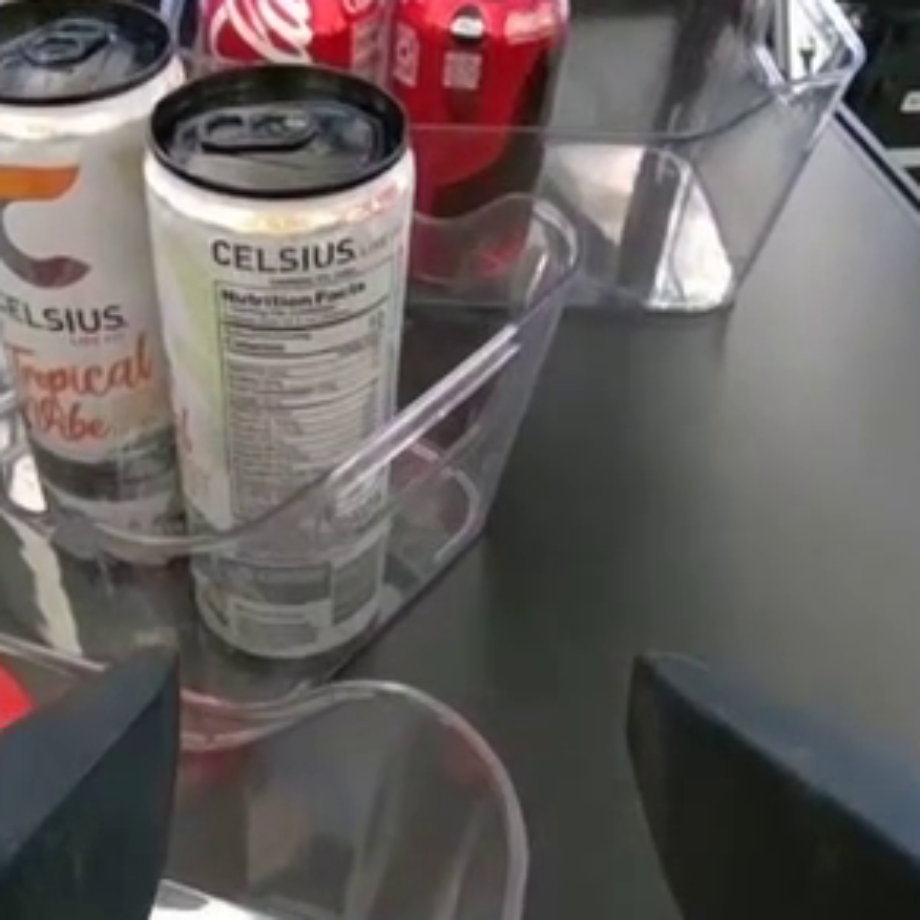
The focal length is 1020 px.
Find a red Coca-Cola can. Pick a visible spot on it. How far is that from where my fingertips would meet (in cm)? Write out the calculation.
Where the fingertips would meet: pixel (411, 702), depth ≈ 11.0 cm
Red Coca-Cola can: pixel (294, 7), depth ≈ 35.7 cm
Forward = object depth - fingertip depth = 35.7 - 11.0 = 24.7 cm
Right of the fingertips ≈ -1.8 cm
Down from the fingertips ≈ -20.0 cm
Total distance = √(forward² + right² + down²) = √(24.7² + (-1.8)² + (-20.0)²) = 31.8 cm
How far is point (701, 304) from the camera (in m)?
0.442
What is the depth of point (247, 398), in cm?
22.9
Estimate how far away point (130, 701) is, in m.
0.090
